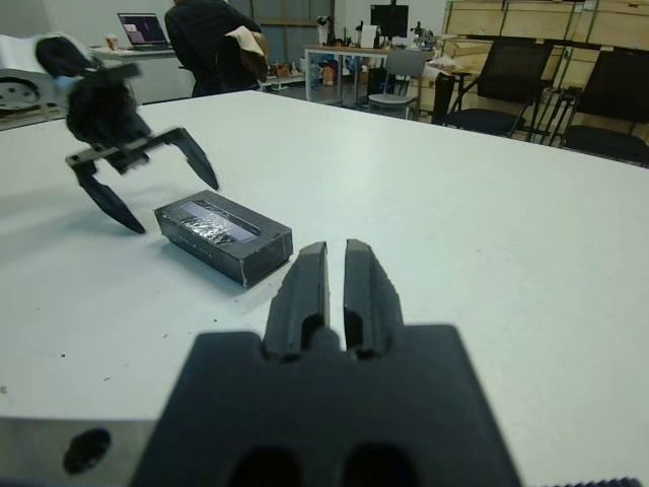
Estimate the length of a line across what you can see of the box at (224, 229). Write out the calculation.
Actual size ~ 5.8 cm
Endpoints: (205, 262), (240, 205)
Apparent size = sqrt((240 - 205)**2 + (262 - 205)**2) = 67 px
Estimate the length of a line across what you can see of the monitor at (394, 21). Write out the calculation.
Actual size ~ 40.1 cm
Endpoints: (371, 21), (408, 21)
Apparent size = 408 - 371 = 37 px
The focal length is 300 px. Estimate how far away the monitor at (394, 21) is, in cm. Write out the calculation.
Distance from the camera = focal length * actual size / apparent size = 300 * 40.1 / 37 = 325.1 cm
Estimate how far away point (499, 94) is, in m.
2.086
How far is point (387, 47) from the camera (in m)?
3.206
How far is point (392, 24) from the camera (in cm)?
322.6
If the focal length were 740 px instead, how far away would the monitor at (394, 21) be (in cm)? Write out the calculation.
Distance from the camera = focal length * actual size / apparent size = 740 * 40.1 / 37 = 802.0 cm
